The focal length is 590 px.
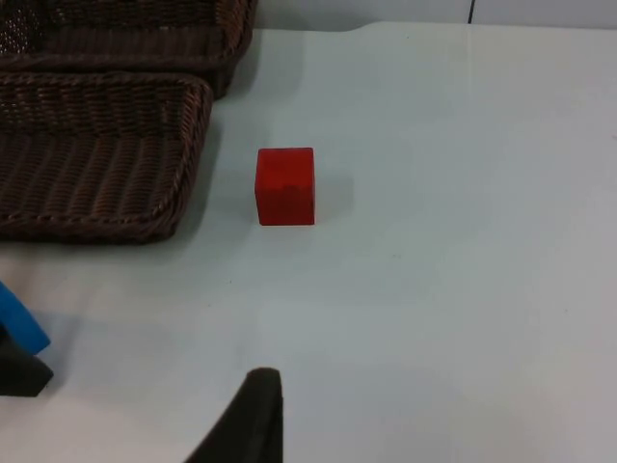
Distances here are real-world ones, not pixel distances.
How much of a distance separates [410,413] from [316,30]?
522mm

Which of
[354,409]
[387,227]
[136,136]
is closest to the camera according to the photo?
[354,409]

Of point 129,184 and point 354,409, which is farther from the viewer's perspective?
point 129,184

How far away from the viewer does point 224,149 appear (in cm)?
58.8

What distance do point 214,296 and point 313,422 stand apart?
13.3cm

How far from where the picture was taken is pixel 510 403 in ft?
1.331

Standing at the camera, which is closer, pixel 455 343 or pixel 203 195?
pixel 455 343

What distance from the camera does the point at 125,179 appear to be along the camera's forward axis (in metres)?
0.546

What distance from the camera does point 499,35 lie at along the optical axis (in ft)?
2.299

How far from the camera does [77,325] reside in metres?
0.460

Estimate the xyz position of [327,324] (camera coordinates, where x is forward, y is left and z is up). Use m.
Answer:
(0.452, -0.015, -0.059)

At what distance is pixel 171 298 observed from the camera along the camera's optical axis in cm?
47.4

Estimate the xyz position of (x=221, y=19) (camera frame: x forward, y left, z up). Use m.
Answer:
(0.698, 0.101, 0.270)

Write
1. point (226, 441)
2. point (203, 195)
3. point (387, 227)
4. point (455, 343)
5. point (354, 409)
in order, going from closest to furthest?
point (226, 441) → point (354, 409) → point (455, 343) → point (387, 227) → point (203, 195)

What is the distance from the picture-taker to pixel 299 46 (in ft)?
2.303

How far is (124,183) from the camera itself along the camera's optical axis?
542mm

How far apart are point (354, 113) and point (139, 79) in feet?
0.711

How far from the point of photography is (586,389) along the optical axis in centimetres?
41.1

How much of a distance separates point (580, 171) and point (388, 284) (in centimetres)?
22.5

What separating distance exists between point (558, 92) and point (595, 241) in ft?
0.684

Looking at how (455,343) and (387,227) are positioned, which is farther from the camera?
(387,227)

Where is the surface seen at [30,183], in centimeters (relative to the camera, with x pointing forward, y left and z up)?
(54.7, 25.5, 6.0)

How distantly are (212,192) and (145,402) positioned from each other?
0.692 ft
